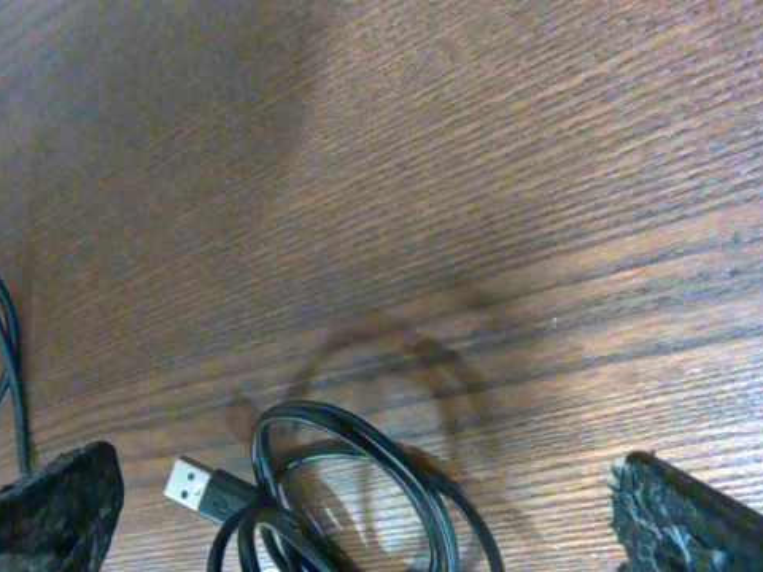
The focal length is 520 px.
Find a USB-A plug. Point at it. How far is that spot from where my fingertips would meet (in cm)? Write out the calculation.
Where the fingertips would meet: pixel (372, 474), depth ≈ 9.5 cm
USB-A plug: pixel (210, 491), depth ≈ 15.1 cm
Forward = object depth - fingertip depth = 15.1 - 9.5 = 5.6 cm
Right of the fingertips ≈ -4.8 cm
Down from the fingertips ≈ 2.6 cm
Distance = sqrt(forward^2 + right^2 + down^2) = sqrt(5.6^2 + (-4.8)^2 + 2.6^2) = 7.8 cm
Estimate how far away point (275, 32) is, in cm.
14.8
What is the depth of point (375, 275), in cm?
14.2
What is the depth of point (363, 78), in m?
0.138
